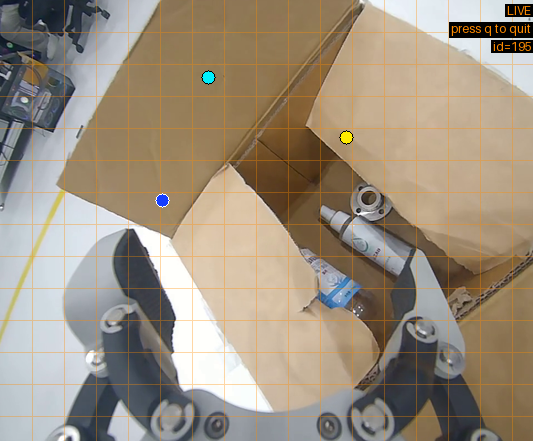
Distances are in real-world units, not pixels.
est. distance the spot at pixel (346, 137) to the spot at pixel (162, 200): 192 mm
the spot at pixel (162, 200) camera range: 271 mm
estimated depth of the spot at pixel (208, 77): 226 mm
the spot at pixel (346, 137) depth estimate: 258 mm
